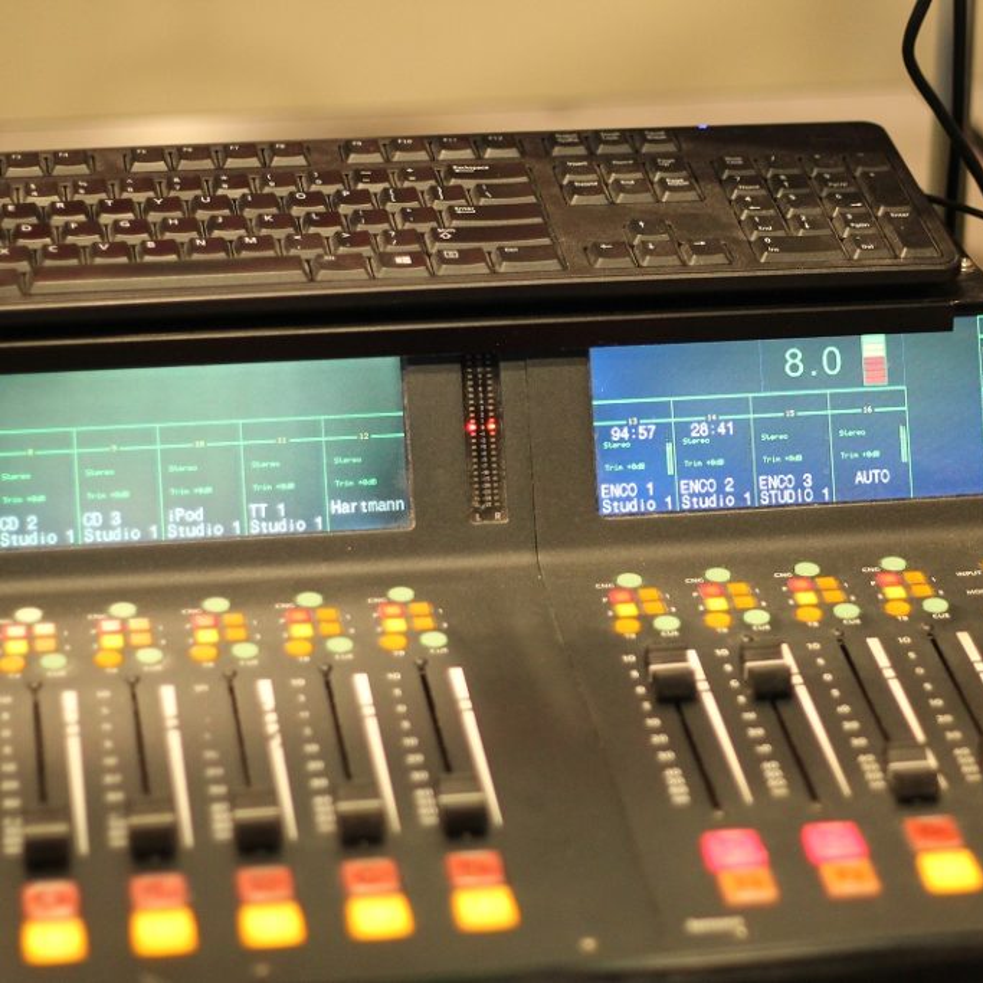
[request] Next: overall length of the keyboard spacebar.
A: 194 mm B: 53 mm C: 101 mm
[reply] C
[request] How far does the camera sit from the channel display screen at <829, 419>?
A: 658 mm B: 1071 mm C: 404 mm
[reply] B
